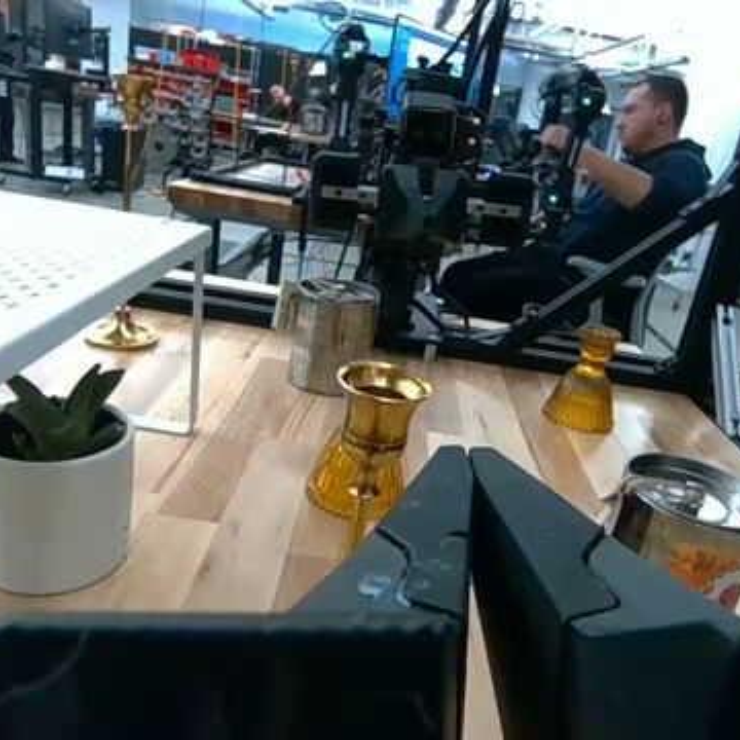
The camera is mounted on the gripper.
Seen from the camera, would moving leftward make the gripper's sideways miss of the potted plant worse?
no
Scanning the picture right to left like Arabic text, which would you reach first, the lid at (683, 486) or the potted plant?
the lid
For a narrow frame that holds only half the photo, right or left, which half should go in so the lid is excluded?
left
